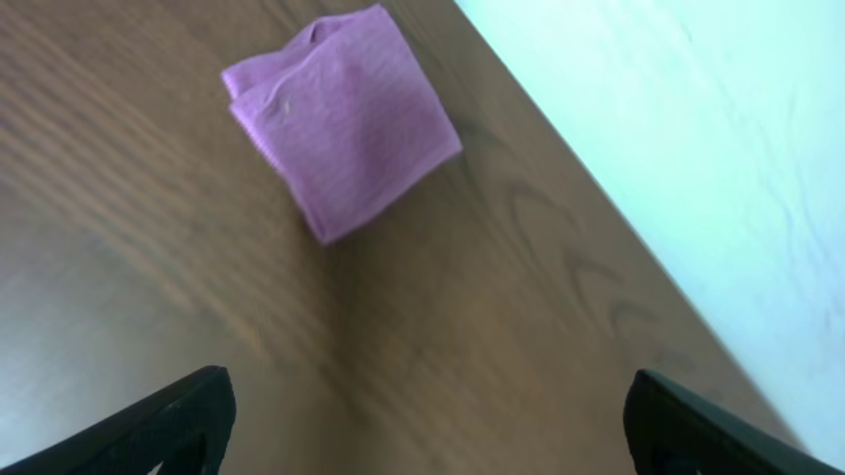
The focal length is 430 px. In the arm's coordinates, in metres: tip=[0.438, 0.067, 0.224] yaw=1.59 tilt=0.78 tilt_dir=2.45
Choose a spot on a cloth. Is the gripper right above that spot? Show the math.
Cloth: at (338, 111)
Where the gripper would land: (237, 318)
Error right in the image ≈ 0.050 m
Error up in the image ≈ 0.141 m
Image right, in the arm's axes = (cos(yaw), sin(yaw)) = (cos(1.59), sin(1.59)) = (-0.019, 1.000)
Image up, in the arm's axes = (-sin(yaw), cos(yaw)) = (-1.000, -0.019)
Move = error right * image right + error up * image up = 0.050 * (-0.019, 1.000) + 0.141 * (-1.000, -0.019) = (-0.142, 0.047) m
Goal = tip + move = (0.438, 0.067) + (-0.142, 0.047) = (0.296, 0.114) m
Length of the move = sqrt((-0.142)^2 + 0.047^2) = 0.150 m
Lined up (within 0.02 m)? 0.150 >= 0.02, so no
